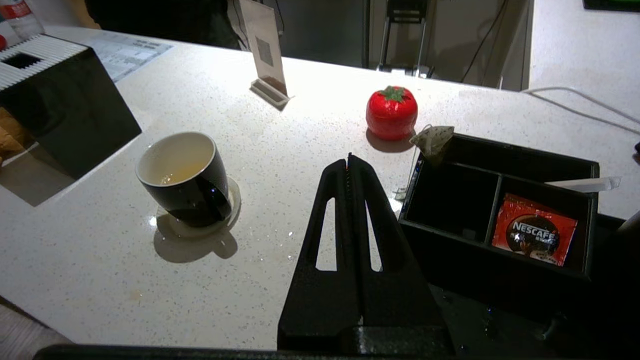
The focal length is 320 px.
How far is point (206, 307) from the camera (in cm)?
34.2
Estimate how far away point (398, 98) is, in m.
0.44
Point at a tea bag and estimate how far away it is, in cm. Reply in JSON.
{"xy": [434, 140], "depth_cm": 31.9}
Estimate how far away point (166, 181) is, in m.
0.39
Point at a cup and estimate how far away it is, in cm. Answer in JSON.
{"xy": [187, 185], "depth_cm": 33.5}
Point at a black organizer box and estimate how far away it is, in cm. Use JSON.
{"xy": [492, 265], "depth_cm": 28.5}
